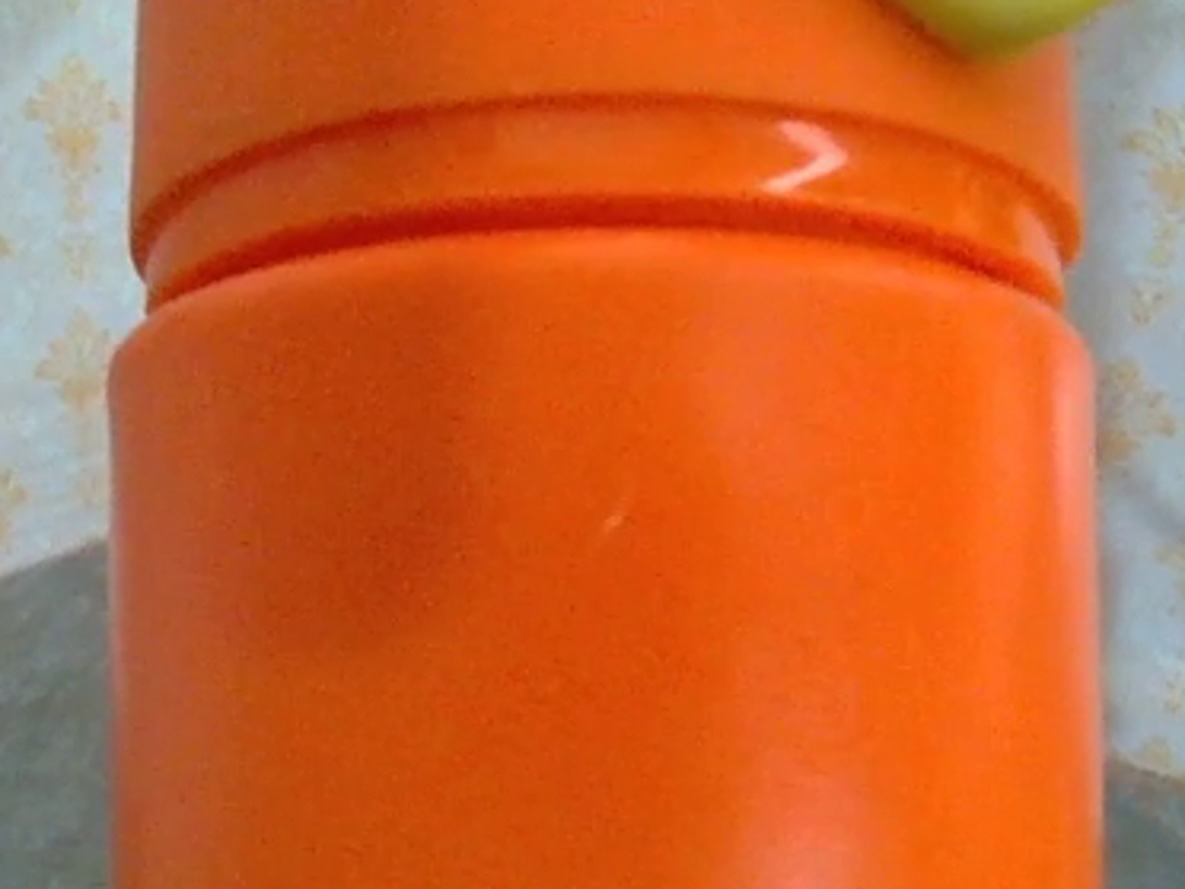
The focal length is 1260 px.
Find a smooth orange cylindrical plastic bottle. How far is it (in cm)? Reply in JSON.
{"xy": [606, 626], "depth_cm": 4.8}
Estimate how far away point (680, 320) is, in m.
0.048
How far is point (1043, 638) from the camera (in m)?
0.056
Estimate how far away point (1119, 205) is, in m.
0.582
